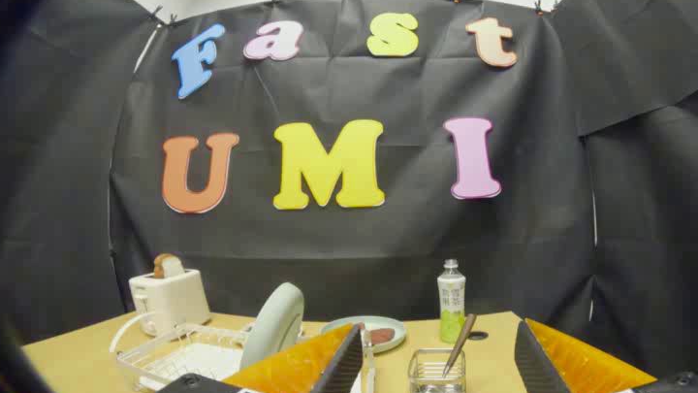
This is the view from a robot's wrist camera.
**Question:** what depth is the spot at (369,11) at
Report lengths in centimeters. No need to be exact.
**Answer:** ~106cm

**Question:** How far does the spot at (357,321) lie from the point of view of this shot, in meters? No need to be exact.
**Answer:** ~0.75m

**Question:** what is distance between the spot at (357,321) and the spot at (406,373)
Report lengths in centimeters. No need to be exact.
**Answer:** ~30cm

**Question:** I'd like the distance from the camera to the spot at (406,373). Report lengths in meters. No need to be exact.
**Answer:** ~0.46m

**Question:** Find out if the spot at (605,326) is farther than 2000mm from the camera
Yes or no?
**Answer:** no

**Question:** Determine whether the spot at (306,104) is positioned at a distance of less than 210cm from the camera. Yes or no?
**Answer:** yes

